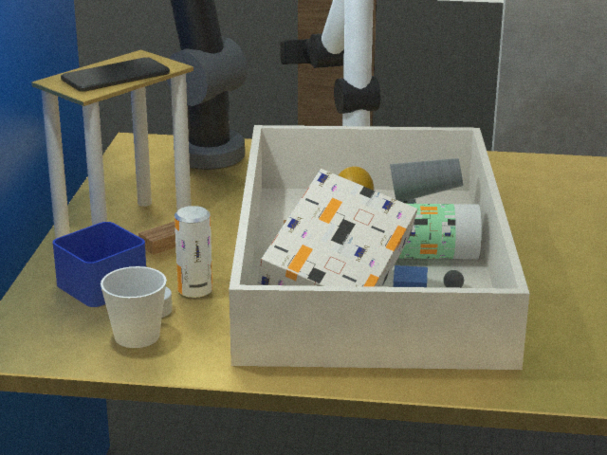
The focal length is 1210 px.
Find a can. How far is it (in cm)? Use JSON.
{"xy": [193, 251], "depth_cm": 179.8}
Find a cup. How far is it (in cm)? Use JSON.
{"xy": [425, 177], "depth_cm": 199.4}
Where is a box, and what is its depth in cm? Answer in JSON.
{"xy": [338, 237], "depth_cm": 172.4}
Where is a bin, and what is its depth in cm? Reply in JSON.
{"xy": [91, 249], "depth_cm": 190.3}
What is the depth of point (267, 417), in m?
2.92
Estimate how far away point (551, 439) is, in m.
2.84
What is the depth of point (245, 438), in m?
2.84
